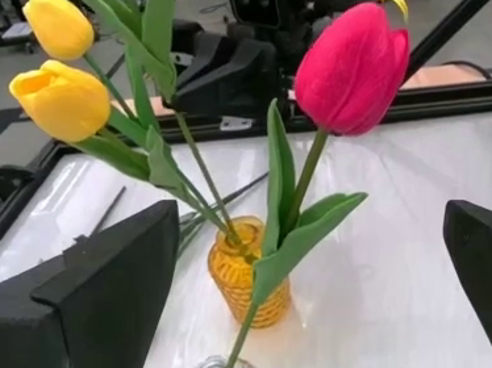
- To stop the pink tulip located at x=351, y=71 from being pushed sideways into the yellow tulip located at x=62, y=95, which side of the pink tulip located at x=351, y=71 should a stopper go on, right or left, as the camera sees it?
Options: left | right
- left
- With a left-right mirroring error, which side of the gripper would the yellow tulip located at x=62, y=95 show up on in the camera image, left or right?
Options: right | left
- right
